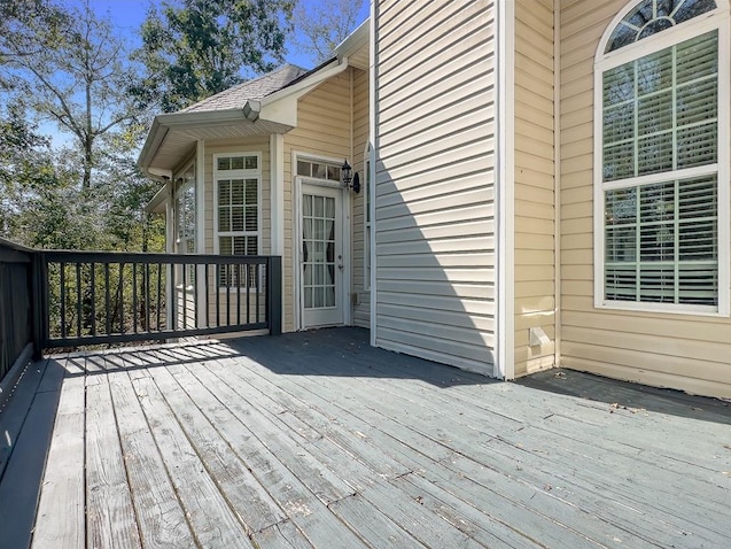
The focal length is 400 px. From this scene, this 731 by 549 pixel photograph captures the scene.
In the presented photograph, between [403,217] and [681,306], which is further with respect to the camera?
[403,217]

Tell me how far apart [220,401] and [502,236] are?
85.1 inches

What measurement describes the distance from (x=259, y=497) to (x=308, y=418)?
73 cm

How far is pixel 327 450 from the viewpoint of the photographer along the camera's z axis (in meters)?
1.75

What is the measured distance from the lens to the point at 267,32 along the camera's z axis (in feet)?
45.1

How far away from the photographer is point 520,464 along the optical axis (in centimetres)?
163

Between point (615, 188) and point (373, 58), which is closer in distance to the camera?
point (615, 188)

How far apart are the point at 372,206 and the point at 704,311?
2.76 m

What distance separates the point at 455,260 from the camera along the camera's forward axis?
318cm

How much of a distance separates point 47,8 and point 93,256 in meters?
11.8

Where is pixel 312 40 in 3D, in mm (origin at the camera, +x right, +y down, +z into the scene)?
(-1813, -8019, 13583)

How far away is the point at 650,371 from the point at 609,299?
0.54m

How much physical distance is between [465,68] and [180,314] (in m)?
5.26

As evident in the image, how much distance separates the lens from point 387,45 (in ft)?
12.9

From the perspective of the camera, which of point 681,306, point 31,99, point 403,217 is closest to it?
point 681,306

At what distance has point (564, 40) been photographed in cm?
311

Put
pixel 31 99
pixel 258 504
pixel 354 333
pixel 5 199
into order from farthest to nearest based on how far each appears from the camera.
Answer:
pixel 31 99 > pixel 5 199 > pixel 354 333 > pixel 258 504

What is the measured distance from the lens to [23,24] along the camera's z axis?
1045 centimetres

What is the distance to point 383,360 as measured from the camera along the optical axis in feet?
11.3

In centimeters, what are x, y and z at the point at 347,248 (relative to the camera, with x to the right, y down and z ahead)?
(-25, -36, 544)

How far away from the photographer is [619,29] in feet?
9.24

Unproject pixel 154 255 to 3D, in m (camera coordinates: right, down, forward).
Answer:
(-2.02, -0.18, 3.78)

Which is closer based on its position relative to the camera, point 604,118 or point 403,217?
point 604,118
